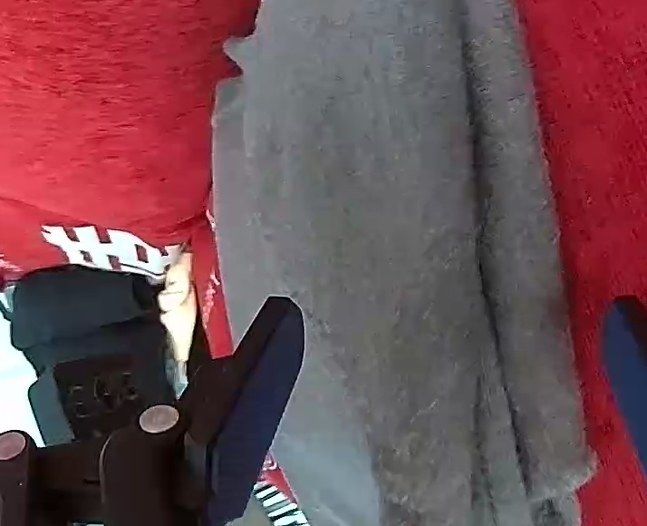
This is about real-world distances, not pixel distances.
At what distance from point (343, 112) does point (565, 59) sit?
0.057 meters

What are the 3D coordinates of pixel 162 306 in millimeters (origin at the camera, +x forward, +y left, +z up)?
(1075, 320, -92)

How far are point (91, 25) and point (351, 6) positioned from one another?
6.58 inches

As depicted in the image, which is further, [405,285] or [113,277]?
[113,277]

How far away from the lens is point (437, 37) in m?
0.123

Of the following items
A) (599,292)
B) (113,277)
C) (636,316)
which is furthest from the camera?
(113,277)

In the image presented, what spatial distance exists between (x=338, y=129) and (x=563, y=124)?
56mm

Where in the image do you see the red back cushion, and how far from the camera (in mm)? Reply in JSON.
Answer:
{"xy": [10, 53], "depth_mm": 248}

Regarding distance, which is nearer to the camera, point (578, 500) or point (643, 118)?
point (643, 118)

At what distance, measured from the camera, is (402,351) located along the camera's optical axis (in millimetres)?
132

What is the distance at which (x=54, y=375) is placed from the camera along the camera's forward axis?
278 millimetres

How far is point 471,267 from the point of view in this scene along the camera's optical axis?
12.9 centimetres

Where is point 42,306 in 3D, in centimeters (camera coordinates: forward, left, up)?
(109.0, 60.8, -11.4)

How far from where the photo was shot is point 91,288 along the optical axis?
3.437ft

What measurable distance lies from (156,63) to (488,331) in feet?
0.795

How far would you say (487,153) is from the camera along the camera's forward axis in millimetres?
127

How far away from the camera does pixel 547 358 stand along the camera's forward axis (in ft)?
0.416

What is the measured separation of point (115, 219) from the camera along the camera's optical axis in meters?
0.621
